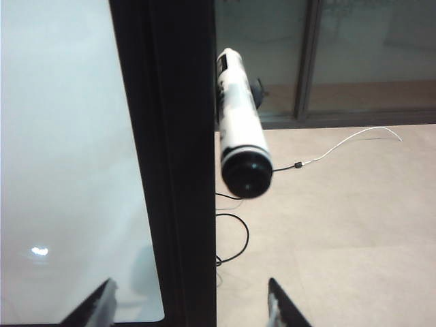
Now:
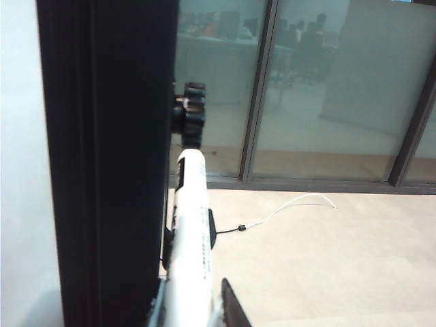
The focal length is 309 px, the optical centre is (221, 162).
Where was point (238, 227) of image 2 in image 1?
[294, 164]
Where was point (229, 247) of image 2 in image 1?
[285, 184]
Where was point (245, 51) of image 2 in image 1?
out of view
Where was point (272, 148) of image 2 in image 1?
[329, 82]
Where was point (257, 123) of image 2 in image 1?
[312, 56]
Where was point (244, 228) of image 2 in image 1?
[300, 165]
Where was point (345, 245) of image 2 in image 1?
[410, 178]
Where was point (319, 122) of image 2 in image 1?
[382, 48]
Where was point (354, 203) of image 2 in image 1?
[423, 135]
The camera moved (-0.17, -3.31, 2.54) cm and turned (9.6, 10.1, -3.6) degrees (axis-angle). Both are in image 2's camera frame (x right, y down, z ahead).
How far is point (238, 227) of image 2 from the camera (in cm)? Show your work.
Same point in image 1: (294, 164)
Lens distortion: small
With the camera's turn undone = (294, 164) rotated by (-9.6, -10.1, 3.6) degrees = (237, 219)
Disparity in y = 219 − 227 = -8 px, too small to triangulate
Estimated depth ≈ 156.5 cm
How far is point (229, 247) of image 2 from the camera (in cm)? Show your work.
Same point in image 1: (285, 184)
Lens distortion: small
With the camera's turn undone = (285, 184) rotated by (-9.6, -10.1, 3.6) degrees = (227, 239)
Disparity in y = 239 − 247 = -8 px, too small to triangulate
Estimated depth ≈ 143.0 cm
